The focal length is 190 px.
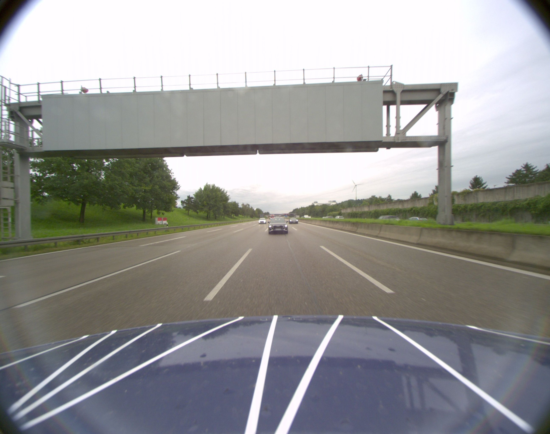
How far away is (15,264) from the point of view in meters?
8.38

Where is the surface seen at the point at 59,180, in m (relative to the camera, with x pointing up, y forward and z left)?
(3.96, 20.01, 22.42)

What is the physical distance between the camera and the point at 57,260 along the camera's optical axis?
8916 mm

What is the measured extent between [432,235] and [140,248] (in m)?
15.5

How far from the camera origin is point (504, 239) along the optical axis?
5.70 metres

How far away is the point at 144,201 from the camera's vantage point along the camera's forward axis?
30977 millimetres

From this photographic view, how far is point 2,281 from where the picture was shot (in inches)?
230

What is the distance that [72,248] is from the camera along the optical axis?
12.1 meters

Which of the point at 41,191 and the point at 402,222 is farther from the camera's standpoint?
the point at 41,191

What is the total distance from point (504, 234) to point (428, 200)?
50.0 meters

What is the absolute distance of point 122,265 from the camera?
7437mm

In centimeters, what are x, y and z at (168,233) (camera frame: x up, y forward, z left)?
(-161, 2204, 1224)

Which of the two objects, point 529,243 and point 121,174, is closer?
point 529,243

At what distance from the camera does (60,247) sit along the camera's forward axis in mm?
11786

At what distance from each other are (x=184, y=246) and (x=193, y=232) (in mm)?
13338

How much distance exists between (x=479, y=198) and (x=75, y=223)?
62496 mm

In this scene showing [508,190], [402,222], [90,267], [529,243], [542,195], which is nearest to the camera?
[529,243]

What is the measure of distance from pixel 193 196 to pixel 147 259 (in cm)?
5854

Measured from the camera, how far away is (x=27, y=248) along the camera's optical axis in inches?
397

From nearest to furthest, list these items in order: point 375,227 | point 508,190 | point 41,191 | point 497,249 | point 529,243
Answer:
point 529,243
point 497,249
point 375,227
point 41,191
point 508,190

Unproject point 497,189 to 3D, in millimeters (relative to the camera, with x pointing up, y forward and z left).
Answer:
(4871, 31623, -36222)

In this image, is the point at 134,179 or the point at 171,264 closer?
the point at 171,264

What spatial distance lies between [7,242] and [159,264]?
11.3 metres
